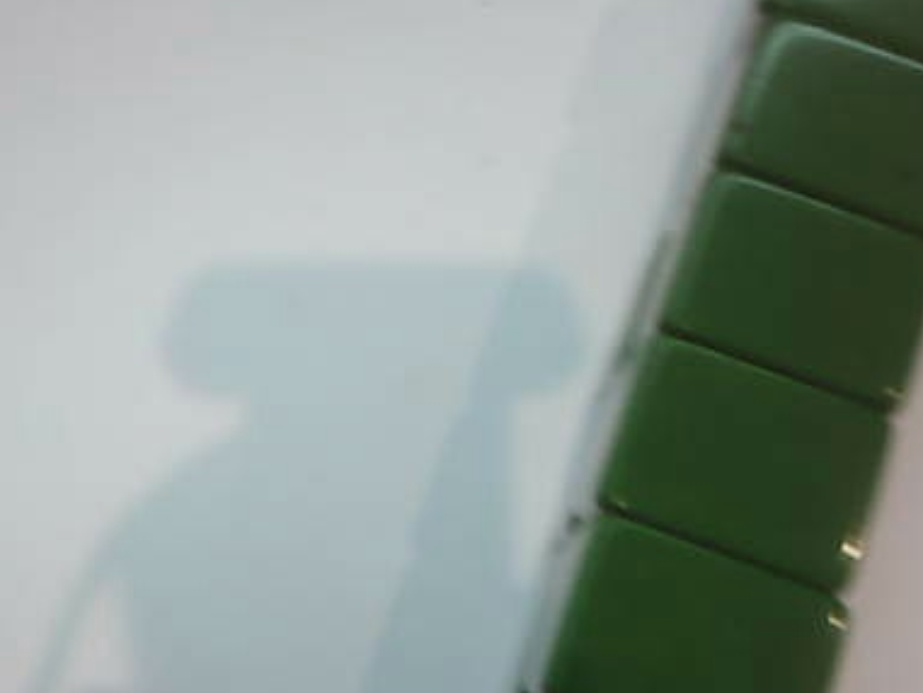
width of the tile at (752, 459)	4 cm
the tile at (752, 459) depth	19 cm
